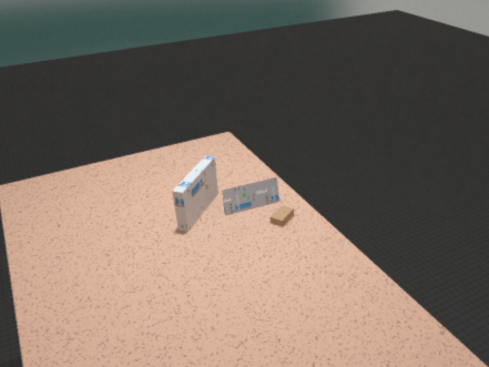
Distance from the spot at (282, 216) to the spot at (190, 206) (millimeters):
196 millimetres
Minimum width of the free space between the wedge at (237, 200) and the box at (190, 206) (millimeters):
45 millimetres
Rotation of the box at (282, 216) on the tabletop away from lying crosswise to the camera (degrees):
58 deg
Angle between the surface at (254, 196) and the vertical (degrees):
12 deg
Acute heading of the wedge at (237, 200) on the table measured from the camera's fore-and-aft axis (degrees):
71 deg
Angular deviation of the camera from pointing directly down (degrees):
59 deg
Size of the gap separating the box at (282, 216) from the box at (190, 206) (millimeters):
157 millimetres
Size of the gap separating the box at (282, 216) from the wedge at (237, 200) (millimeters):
37 millimetres
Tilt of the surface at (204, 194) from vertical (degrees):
0 deg
